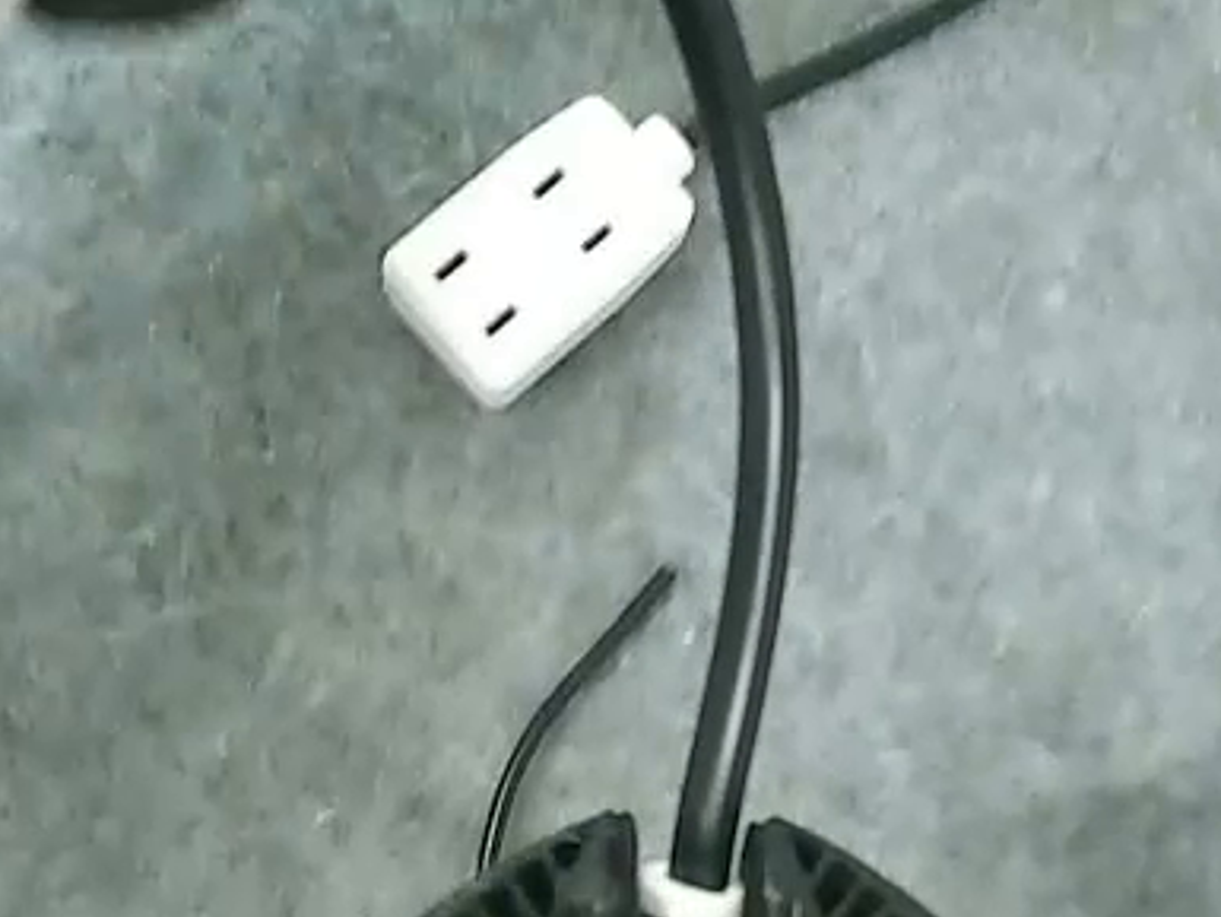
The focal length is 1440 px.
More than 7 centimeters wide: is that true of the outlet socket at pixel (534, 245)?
no
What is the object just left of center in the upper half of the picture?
It is a white extension cord outlet block with four slots.
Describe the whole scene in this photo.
A white outlet block lies on a mottled grey surface, with a dark cord leading off toward the upper right. A thick, shiny black cable curves down from the top to the bottom, where it meets a white piece between two black gripper fingers. A thinner black wire curves up from near the left finger, and part of a dark object shows at the top left edge.
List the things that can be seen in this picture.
White outlet block, black cables, black gripper fingers, grey surface, dark object at top left
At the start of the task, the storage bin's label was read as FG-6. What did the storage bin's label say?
FG-6
